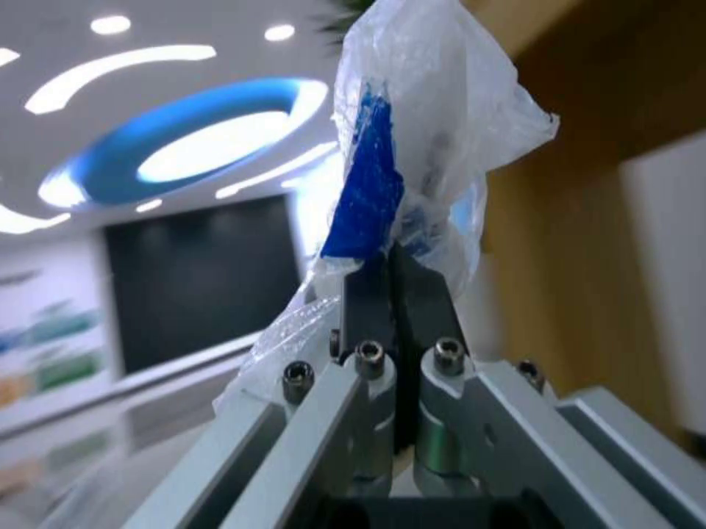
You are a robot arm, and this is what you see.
Between pixel (615,244) and pixel (532,258), the greater distance from the camera belongs to pixel (615,244).
Looking at pixel (626,342) and pixel (555,327), the one further back is pixel (626,342).
The camera is separated from pixel (680,78) by 54cm.
Pixel (544,358) lies at roughly 49cm from the camera.
Pixel (566,156) sits 57cm from the camera.
Straight-line distance, pixel (615,244) to pixel (532,258): 23cm.
